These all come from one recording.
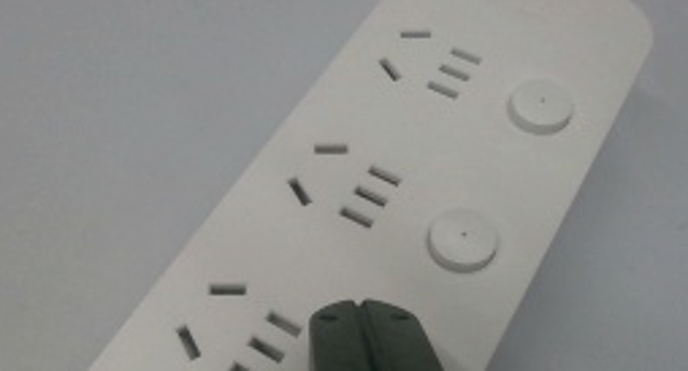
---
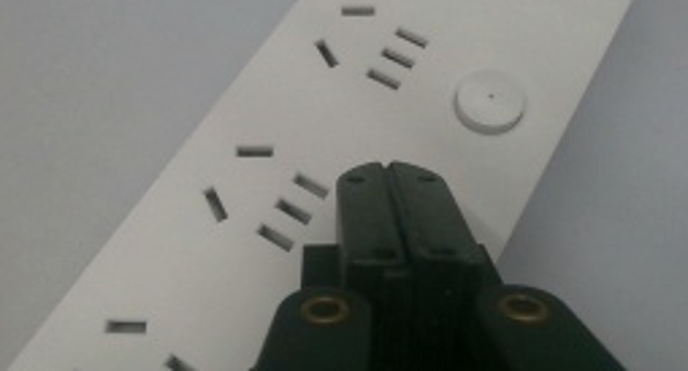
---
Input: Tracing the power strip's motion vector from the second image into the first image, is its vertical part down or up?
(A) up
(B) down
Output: (B) down
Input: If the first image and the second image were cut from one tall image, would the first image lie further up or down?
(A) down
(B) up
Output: (B) up
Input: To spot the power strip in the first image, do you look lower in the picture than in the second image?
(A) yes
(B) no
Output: (A) yes
